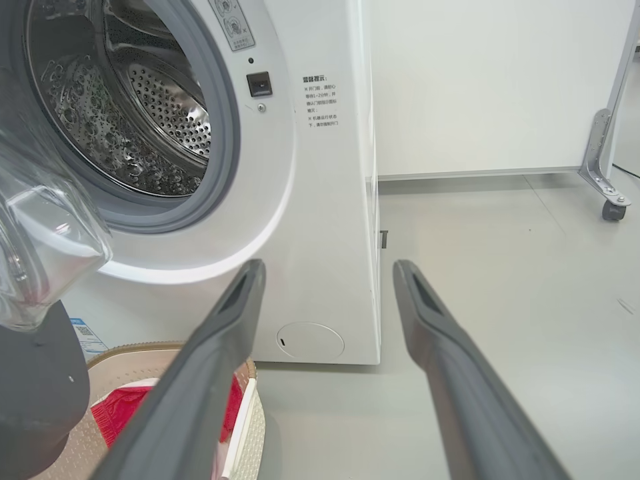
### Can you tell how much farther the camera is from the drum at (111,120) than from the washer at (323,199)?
Roughly 32.1 centimetres.

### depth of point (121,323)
Roughly 56.7 centimetres.

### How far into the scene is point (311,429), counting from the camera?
Roughly 50.0 centimetres.

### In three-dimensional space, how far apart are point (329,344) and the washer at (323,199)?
Roughly 26.8 centimetres.

